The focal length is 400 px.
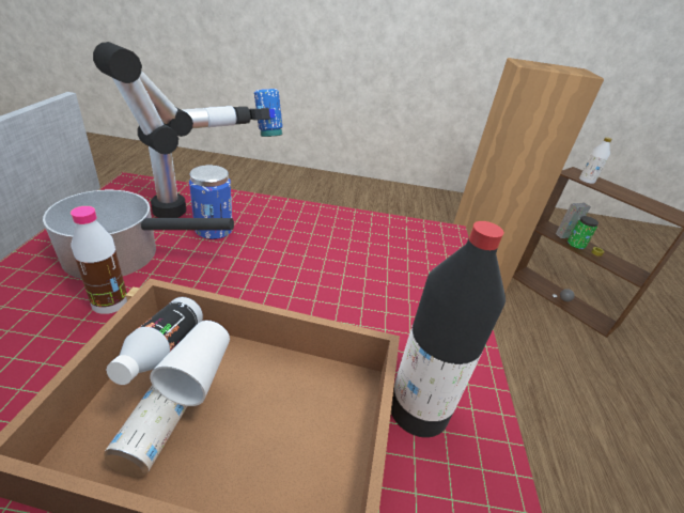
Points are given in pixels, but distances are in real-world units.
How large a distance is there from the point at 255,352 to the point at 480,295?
37.1 centimetres

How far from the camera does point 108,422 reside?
516mm

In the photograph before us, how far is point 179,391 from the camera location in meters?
0.505

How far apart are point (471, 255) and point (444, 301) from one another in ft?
0.184

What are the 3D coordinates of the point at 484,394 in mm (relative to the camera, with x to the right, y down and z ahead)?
(220, 213, 621)

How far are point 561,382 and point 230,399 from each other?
157.9 cm

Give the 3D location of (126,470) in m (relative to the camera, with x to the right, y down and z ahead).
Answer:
(-0.243, 0.242, 0.455)

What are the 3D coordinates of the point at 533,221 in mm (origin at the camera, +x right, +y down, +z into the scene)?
(870, -158, 1828)

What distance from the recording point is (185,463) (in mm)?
486

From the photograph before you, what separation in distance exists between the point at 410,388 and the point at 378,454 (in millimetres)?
96

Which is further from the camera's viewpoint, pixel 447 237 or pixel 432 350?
pixel 447 237

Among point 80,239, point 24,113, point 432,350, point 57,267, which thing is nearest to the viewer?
point 432,350

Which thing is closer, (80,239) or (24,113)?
(80,239)

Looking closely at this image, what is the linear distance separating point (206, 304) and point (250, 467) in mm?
247

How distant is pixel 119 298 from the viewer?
666 mm

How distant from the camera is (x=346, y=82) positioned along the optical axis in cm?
272.9

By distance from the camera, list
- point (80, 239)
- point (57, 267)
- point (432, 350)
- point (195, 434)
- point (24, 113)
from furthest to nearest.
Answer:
point (24, 113) > point (57, 267) > point (80, 239) > point (195, 434) > point (432, 350)

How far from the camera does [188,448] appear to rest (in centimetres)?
50.1

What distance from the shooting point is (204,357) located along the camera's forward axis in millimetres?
488

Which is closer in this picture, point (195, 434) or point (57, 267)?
point (195, 434)

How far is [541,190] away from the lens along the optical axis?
1.740 meters

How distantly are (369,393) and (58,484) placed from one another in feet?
1.234

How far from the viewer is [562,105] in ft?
5.040
